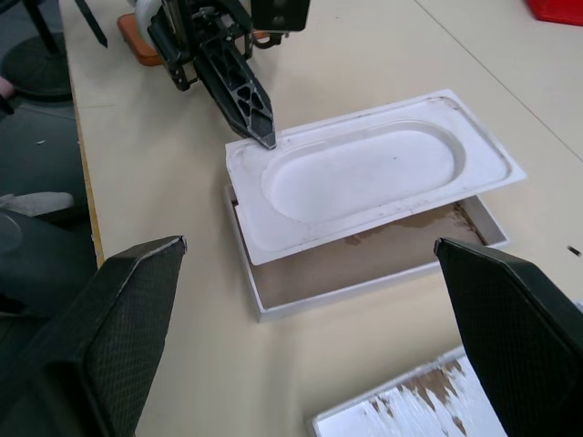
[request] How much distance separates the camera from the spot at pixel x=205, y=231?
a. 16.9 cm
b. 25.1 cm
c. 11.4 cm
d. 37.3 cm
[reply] b. 25.1 cm
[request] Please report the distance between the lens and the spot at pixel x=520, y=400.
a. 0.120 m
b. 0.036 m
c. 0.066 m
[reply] c. 0.066 m
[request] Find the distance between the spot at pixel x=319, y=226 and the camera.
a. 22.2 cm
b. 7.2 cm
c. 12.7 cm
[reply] a. 22.2 cm
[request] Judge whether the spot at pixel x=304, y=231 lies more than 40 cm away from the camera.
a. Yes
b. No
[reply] b. No
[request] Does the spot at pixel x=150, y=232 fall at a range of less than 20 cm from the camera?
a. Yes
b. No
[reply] b. No
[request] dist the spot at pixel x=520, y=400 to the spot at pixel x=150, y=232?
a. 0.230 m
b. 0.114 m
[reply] a. 0.230 m
